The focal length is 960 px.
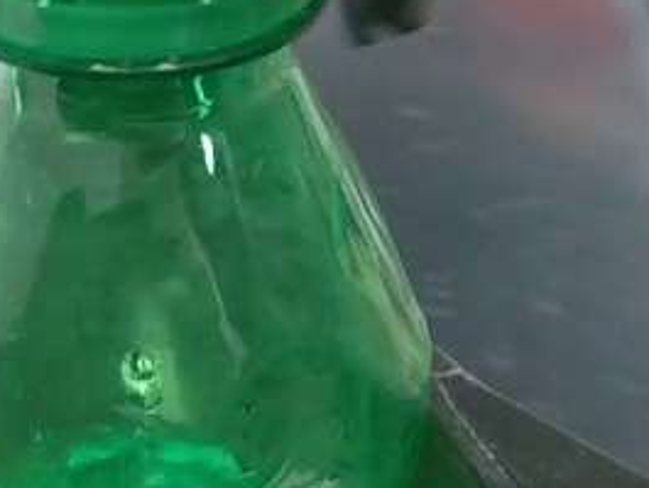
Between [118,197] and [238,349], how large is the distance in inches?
0.70

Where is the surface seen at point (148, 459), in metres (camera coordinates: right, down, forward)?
(-0.016, 0.019, 0.085)

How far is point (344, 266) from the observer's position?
0.309 ft

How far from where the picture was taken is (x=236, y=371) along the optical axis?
0.281 ft

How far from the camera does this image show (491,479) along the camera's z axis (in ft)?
0.28

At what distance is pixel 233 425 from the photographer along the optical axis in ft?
0.28

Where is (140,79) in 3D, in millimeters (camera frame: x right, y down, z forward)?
(-14, -12, 71)

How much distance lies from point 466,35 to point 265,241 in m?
0.53

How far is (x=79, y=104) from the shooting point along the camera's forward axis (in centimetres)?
7.4

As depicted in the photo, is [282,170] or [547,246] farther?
[547,246]

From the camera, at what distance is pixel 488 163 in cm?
55.5

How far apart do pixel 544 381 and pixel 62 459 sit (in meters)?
0.45

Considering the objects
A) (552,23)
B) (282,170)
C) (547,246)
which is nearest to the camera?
(282,170)

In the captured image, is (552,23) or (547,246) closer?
(547,246)

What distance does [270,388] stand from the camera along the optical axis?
88 mm

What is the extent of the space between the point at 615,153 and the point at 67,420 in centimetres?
57.9

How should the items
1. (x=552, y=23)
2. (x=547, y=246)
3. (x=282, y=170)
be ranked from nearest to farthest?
(x=282, y=170)
(x=547, y=246)
(x=552, y=23)

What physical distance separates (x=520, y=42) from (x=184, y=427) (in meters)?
0.57

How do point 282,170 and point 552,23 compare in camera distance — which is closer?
point 282,170

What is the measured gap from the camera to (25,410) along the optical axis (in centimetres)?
8.4

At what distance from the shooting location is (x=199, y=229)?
0.08 meters

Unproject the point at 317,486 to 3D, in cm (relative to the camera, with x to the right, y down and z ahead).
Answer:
(-0.1, 2.3, 9.4)
